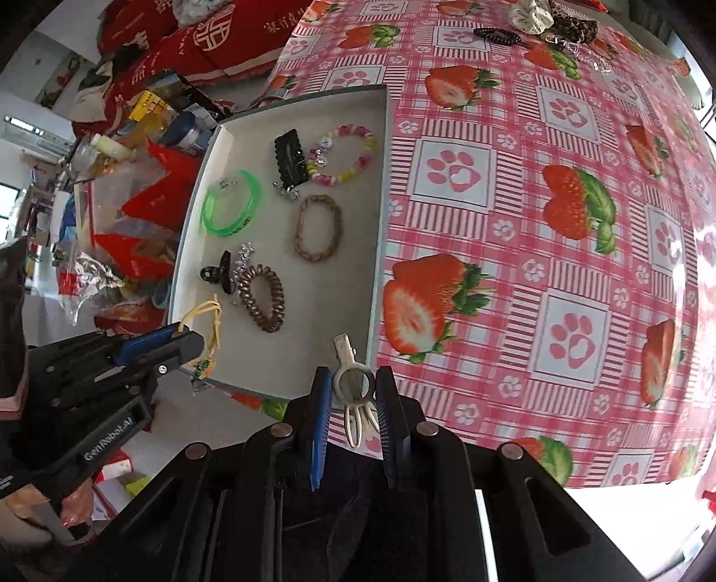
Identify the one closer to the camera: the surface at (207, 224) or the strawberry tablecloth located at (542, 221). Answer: The strawberry tablecloth located at (542, 221) is nearer.
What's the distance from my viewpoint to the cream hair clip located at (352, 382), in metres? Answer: Around 0.13 metres.
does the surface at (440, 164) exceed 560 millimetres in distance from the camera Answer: nope
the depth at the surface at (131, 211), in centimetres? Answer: I'd estimate 39 centimetres.
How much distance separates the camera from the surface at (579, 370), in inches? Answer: 7 inches, roughly.
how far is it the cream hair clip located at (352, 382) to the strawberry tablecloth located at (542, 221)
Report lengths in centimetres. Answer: They're about 20 centimetres apart.
